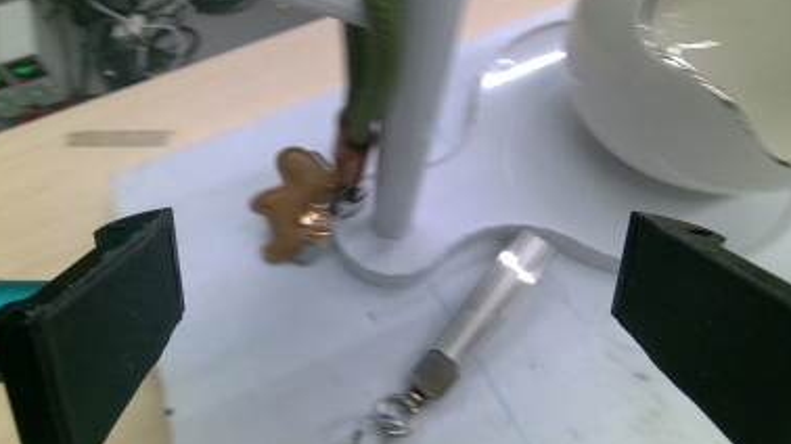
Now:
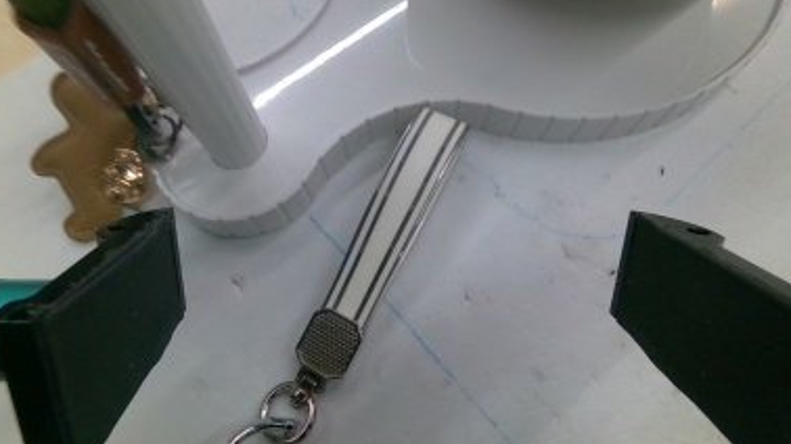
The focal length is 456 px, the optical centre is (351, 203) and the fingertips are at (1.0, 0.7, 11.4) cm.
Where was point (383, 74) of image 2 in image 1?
[497, 200]
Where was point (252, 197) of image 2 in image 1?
[397, 261]
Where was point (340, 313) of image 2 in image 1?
[445, 354]
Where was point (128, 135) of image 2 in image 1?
[324, 196]
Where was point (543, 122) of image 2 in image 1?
[606, 258]
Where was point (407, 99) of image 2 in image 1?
[513, 220]
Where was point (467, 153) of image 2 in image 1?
[549, 266]
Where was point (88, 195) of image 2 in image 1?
[285, 232]
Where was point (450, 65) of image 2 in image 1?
[546, 204]
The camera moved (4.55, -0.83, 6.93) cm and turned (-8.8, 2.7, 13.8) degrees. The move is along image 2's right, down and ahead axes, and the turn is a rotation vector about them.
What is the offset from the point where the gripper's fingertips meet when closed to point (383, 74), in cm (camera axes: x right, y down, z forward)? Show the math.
Same point in image 1: (497, 200)
Lens distortion: small
Without the rotation = (497, 200) rotated by (8.8, -2.7, -13.8) degrees = (463, 98)
Disparity in x = 463 - 383 = 80 px
Pixels from centre = 463 - 351 = 112 px
Depth = (focal length * move right - pixels from centre * move ahead) / disparity = (456 * 4.55 - 112 * 6.93) / 80 = (2074.8 - 776.16) / 80 = 1298.64 / 80 = 16.2 cm
Right of the camera = (x - centre x) * depth / focal length = (383 - 351) * 16.2 / 456 = 1.1 cm
Down from the camera = (y - centre y) * depth / focal length = (74 - 203) * 16.2 / 456 = -4.6 cm
From the fingertips = (right, down, depth) - fingertips = (1.1, -4.6, 16.2) - (1.0, 0.7, 11.4) = (0.1, -5.3, 4.8) cm
If I closed now, would that point be between the fingertips? no
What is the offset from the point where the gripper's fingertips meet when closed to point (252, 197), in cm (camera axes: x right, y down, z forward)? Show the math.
Same point in image 1: (397, 261)
Lens distortion: small
Without the rotation = (397, 261) rotated by (8.8, -2.7, -13.8) degrees = (379, 181)
Disparity in x = 379 - 252 = 127 px
Pixels from centre = 379 - 351 = 28 px
Depth = (focal length * move right - pixels from centre * move ahead) / disparity = (456 * 4.55 - 28 * 6.93) / 127 = (2074.8 - 194.04) / 127 = 1880.76 / 127 = 14.8 cm
Right of the camera = (x - centre x) * depth / focal length = (252 - 351) * 14.8 / 456 = -3.2 cm
Down from the camera = (y - centre y) * depth / focal length = (197 - 203) * 14.8 / 456 = -0.2 cm
From the fingertips = (right, down, depth) - fingertips = (-3.2, -0.2, 14.8) - (1.0, 0.7, 11.4) = (-4.2, -0.9, 3.4) cm
If I closed now, would that point be between the fingertips? no
